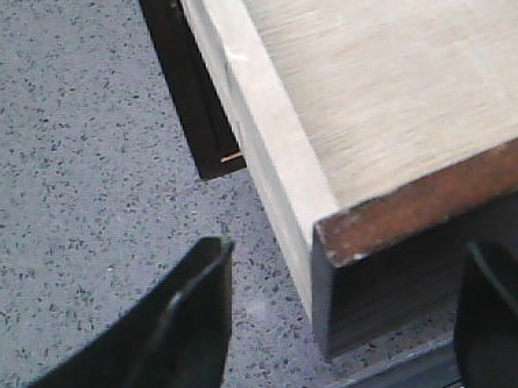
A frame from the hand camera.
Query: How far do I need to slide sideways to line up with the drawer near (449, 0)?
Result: 3.8 cm right
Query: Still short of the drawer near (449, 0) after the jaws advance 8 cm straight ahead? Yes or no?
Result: yes
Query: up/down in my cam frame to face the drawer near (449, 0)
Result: up
